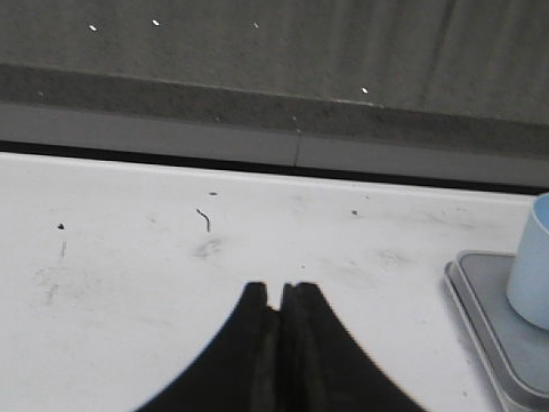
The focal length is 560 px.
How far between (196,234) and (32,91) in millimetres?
211

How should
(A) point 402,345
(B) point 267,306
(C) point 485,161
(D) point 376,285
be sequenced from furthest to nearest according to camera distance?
(C) point 485,161 → (D) point 376,285 → (A) point 402,345 → (B) point 267,306

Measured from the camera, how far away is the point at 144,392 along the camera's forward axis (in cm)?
37.4

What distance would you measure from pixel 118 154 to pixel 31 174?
0.285 feet

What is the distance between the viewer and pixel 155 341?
0.408m

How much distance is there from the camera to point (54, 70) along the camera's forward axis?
20.81 inches

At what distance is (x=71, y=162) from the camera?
57.6 cm

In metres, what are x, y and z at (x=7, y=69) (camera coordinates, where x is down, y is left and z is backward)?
(-0.127, 0.246, -0.525)

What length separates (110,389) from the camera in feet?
1.220

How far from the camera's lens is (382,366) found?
41.8 cm

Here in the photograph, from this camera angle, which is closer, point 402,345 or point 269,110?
point 402,345

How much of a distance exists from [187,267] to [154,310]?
0.180 feet

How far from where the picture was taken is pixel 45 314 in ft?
1.362

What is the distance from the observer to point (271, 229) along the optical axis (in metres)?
0.532

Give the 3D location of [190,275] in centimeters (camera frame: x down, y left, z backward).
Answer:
(5.8, 7.0, -46.7)

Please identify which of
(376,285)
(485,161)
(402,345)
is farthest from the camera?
(485,161)

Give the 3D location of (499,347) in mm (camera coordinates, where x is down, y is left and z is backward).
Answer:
(101, -160, -400)

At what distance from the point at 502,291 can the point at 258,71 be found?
1.065ft

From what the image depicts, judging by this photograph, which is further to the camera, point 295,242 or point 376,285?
point 295,242

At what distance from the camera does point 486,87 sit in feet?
2.140

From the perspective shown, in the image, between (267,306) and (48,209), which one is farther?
(48,209)

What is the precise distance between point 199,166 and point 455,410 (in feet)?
1.160

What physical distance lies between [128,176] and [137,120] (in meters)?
0.057
